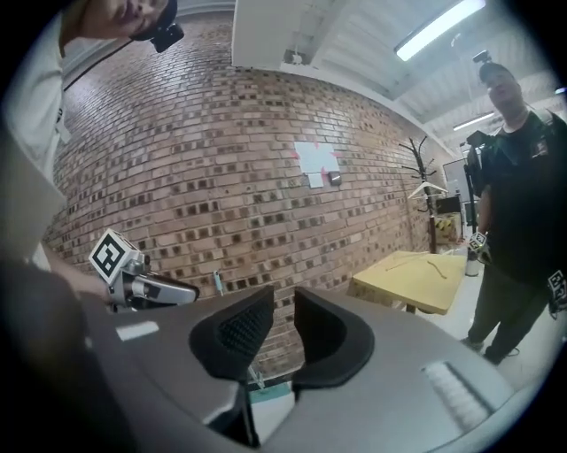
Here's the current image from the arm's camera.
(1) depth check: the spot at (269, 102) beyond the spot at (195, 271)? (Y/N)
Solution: Y
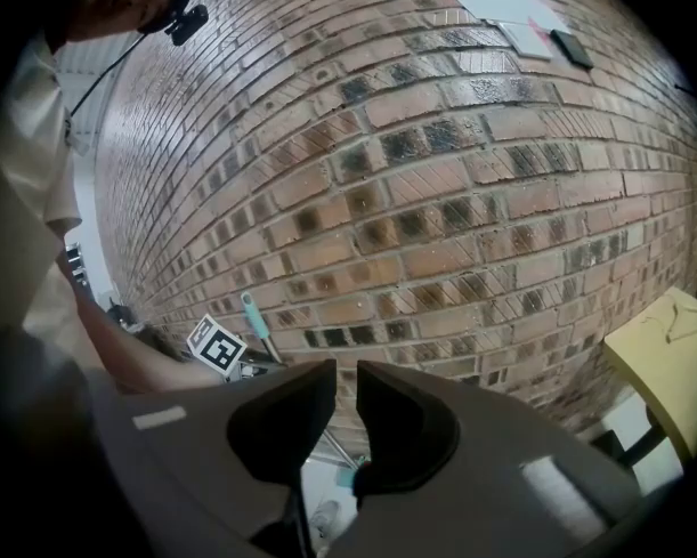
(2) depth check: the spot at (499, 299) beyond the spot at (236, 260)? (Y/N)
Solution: N
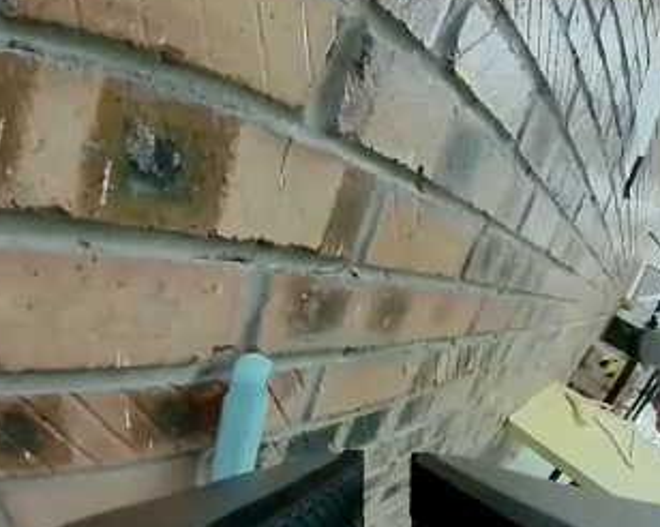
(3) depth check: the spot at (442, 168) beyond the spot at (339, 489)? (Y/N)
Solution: Y
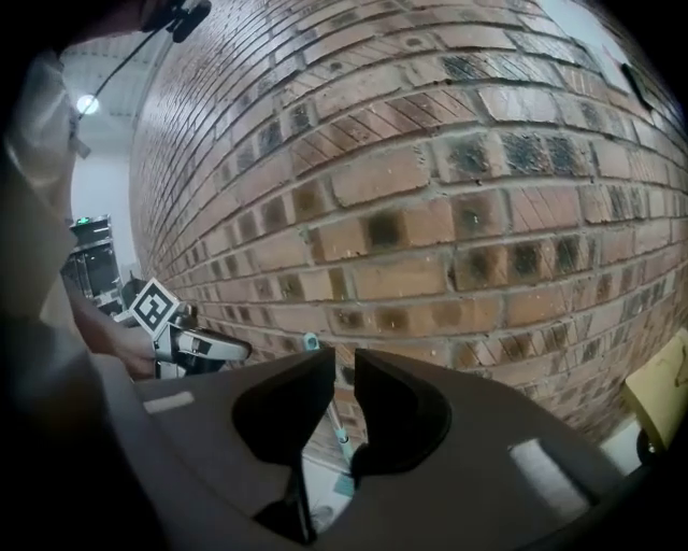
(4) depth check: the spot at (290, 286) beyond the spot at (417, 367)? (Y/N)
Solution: Y
